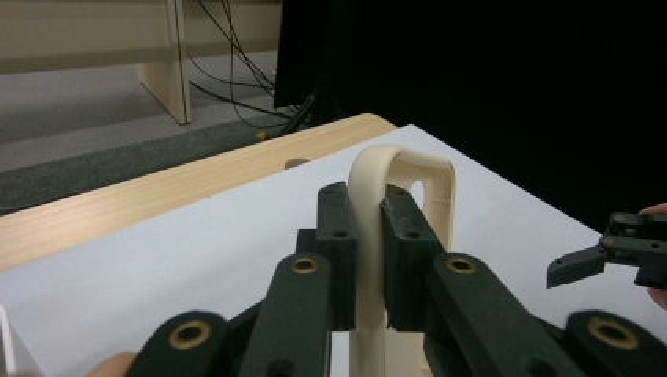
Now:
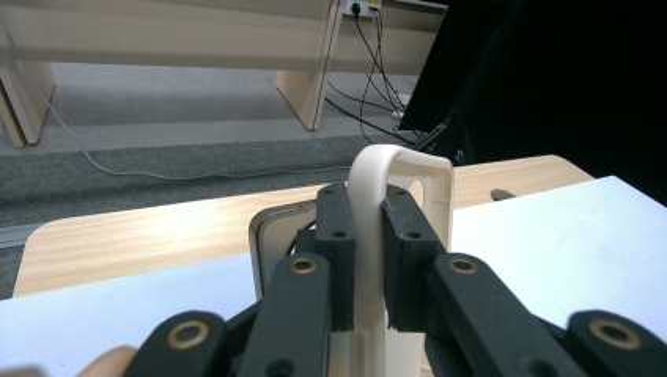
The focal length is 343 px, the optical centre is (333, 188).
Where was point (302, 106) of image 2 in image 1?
[169, 99]
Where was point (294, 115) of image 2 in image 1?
[164, 110]
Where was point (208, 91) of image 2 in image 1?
[54, 99]
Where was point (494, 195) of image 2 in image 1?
[289, 164]
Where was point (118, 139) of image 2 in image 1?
out of view
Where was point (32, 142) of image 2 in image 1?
out of view
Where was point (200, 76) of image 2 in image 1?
[41, 82]
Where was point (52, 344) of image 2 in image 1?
out of view
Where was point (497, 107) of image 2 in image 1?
[355, 71]
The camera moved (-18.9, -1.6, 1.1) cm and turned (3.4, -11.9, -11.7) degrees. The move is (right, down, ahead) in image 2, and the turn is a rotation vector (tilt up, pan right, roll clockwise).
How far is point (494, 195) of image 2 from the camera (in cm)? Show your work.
Match in image 1: (289, 164)
Lens distortion: small
Without the rotation = (289, 164) rotated by (-3.4, 11.9, 11.7) degrees = (364, 183)
Shift in x = 364 − 494 = -130 px
Pixels from centre = 364 − 333 = 31 px
Depth = (focal length × move right − pixels from centre × move ahead) / shift = (343 × (-18.9) − 31 × 1.1) / (-130) = (-6482.7 − 34.1) / (-130) = -6516.8 / (-130) = 50.1 cm
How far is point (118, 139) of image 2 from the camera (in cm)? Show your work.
Match in image 1: out of view, so can't triangulate
Estimated depth ≈ 145.2 cm
